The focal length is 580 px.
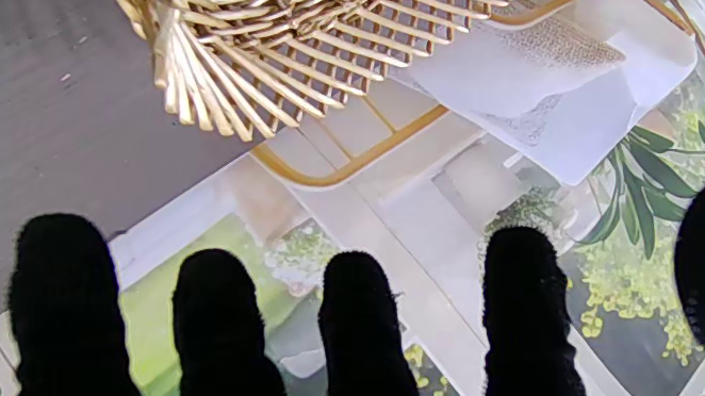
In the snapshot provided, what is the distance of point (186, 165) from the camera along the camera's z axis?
46.0 cm

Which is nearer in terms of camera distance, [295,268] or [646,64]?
[295,268]

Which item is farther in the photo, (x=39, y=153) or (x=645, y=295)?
(x=645, y=295)

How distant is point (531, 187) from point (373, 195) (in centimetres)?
15.5

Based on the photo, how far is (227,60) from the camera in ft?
0.804

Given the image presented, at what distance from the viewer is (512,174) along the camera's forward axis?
1.812 feet

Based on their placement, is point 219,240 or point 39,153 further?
point 219,240

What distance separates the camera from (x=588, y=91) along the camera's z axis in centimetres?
60.7

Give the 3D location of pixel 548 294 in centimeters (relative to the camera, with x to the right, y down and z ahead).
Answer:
(4.1, 2.0, 12.0)

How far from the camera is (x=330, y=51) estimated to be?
284 millimetres

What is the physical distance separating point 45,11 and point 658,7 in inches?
26.38

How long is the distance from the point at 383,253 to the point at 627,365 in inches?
9.77

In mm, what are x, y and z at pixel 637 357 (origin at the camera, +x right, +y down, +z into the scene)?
(264, 148, 525)

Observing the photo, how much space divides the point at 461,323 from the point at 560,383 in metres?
0.390

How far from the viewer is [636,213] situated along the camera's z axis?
1.910 feet

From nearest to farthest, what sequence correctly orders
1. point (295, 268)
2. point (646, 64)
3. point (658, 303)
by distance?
point (295, 268) → point (658, 303) → point (646, 64)

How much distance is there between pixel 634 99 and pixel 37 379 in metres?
0.655

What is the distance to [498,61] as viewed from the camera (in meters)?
0.592

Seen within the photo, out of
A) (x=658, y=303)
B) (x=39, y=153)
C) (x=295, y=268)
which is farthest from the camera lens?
(x=658, y=303)

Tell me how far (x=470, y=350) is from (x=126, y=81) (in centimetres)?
33.7

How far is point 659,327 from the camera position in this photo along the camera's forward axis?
0.543 m

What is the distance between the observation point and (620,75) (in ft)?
2.065

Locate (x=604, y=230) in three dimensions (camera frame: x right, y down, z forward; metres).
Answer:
(0.247, 0.033, 0.564)
